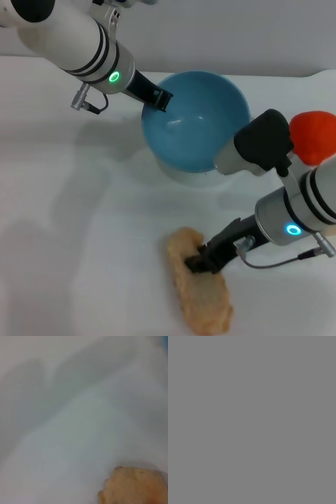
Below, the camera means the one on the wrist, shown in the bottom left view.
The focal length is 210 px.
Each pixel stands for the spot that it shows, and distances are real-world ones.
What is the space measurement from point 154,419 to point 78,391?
0.331 ft

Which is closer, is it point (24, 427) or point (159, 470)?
point (159, 470)

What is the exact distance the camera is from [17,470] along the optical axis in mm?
255

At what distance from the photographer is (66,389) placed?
0.925ft

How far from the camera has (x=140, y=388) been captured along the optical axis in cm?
24.6

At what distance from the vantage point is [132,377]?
0.256 meters

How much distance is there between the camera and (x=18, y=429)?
0.924 feet

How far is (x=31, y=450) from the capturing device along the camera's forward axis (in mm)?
261

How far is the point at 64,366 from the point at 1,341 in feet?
0.512

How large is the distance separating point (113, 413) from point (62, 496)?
0.107 meters

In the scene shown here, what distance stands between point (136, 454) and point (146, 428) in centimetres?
3.0

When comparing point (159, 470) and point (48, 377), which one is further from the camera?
point (48, 377)

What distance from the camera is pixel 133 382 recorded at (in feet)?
0.826

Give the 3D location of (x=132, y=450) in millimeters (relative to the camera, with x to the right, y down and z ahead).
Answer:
(50, 31, 219)

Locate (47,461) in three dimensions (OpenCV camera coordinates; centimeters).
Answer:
(-4.3, 4.8, 24.7)

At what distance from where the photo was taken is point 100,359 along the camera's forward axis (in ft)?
0.931

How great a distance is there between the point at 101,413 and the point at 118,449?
0.158ft

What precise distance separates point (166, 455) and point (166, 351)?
126 mm

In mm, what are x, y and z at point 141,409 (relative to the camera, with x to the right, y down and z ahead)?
(63, -11, 234)

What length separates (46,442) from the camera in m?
0.258
